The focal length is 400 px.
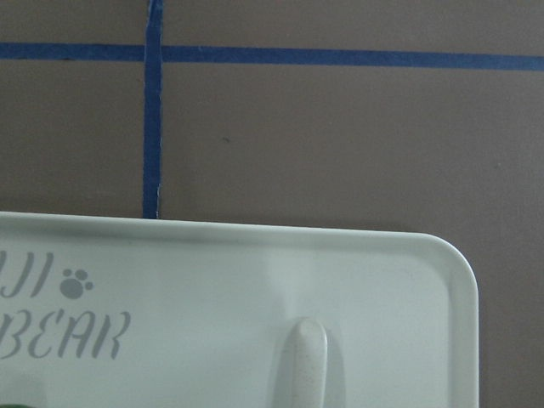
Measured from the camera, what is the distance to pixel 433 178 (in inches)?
9.26

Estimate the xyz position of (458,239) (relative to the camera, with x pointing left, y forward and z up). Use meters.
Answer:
(-0.110, 0.233, -0.019)

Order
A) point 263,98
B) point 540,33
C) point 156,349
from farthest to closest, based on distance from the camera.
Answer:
point 540,33 → point 263,98 → point 156,349

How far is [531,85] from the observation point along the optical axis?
24.9 cm

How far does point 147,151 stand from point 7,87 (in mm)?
84

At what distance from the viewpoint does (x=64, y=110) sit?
0.715 feet

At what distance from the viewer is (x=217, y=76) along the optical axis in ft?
0.750

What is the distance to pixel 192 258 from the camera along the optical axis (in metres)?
0.213

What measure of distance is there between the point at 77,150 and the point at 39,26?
0.075 meters

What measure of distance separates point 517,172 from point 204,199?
18.9cm

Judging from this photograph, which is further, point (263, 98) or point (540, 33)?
point (540, 33)

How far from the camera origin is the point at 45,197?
0.212 meters

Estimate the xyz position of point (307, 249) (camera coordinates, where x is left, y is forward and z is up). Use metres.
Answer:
(-0.019, 0.220, -0.024)

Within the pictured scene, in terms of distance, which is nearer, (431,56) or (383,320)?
(383,320)

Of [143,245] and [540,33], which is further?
[540,33]

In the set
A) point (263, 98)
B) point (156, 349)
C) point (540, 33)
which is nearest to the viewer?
point (156, 349)

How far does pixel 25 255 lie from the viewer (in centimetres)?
20.4

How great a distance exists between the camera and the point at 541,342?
0.231 meters

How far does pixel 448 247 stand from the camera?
21.8 centimetres

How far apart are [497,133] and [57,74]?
0.261m

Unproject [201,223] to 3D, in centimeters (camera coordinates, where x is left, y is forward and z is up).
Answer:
(3.7, 20.7, -0.9)

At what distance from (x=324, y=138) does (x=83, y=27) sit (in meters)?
0.151

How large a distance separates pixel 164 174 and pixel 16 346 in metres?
0.114
